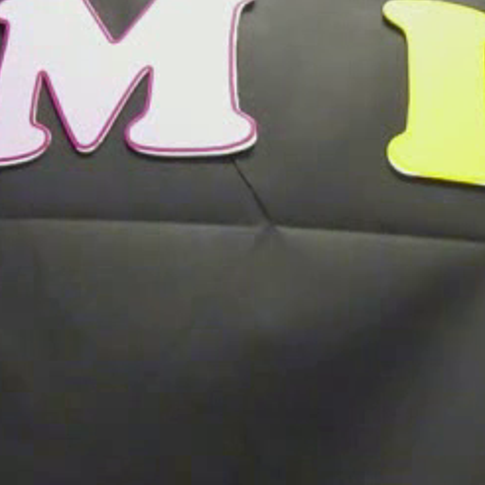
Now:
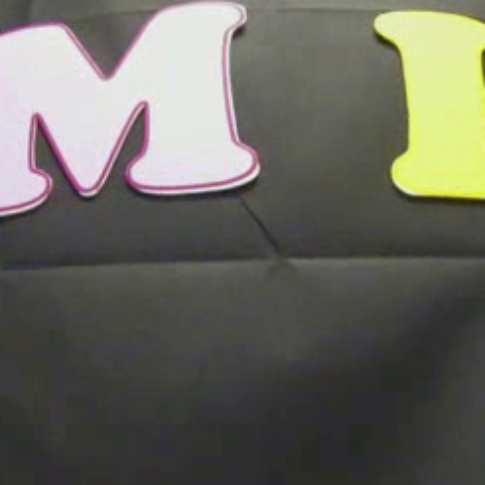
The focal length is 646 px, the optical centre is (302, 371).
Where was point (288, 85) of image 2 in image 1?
[293, 62]
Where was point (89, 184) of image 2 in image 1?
[88, 141]
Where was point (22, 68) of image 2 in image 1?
[33, 27]
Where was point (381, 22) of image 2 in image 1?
[390, 8]
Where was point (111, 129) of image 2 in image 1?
[114, 90]
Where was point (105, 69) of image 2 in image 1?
[114, 34]
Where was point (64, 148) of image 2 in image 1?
[66, 106]
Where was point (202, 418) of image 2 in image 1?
[177, 381]
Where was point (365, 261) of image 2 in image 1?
[355, 235]
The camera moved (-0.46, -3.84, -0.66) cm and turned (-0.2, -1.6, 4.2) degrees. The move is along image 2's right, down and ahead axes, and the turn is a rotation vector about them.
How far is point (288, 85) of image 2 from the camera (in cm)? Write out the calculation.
Match in image 1: (293, 62)
Lens distortion: too large to triangulate
Depth by eye ≈ 70.7 cm
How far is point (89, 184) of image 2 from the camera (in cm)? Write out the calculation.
Match in image 1: (88, 141)
Lens distortion: too large to triangulate
Depth by eye ≈ 68.7 cm
